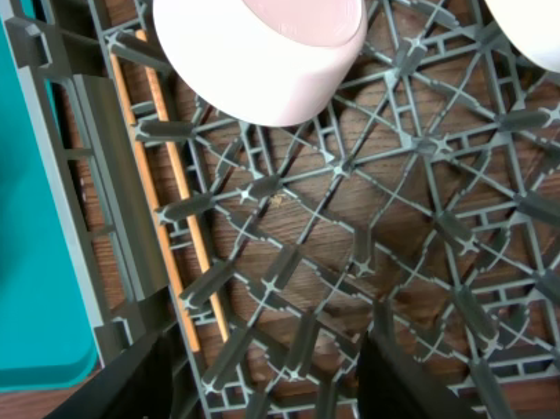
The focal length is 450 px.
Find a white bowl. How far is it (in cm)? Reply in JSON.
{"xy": [260, 7], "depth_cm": 20.7}
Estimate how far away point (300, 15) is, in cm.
21.7
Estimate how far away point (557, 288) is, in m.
0.27
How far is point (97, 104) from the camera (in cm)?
30.6
